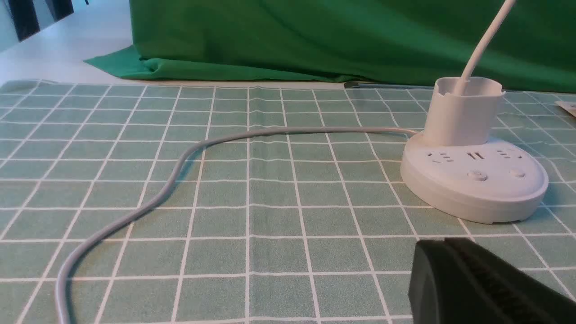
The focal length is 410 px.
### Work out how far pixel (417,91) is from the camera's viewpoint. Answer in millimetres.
Its depth is about 625 millimetres.

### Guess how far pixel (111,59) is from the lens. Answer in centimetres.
Roughly 67.6 centimetres.

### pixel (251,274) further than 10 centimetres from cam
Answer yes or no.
Yes.

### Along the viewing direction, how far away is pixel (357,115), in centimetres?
54.6 centimetres from the camera.

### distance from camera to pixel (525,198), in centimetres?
I'd say 36.0 centimetres.

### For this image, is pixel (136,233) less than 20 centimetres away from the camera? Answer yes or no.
No.

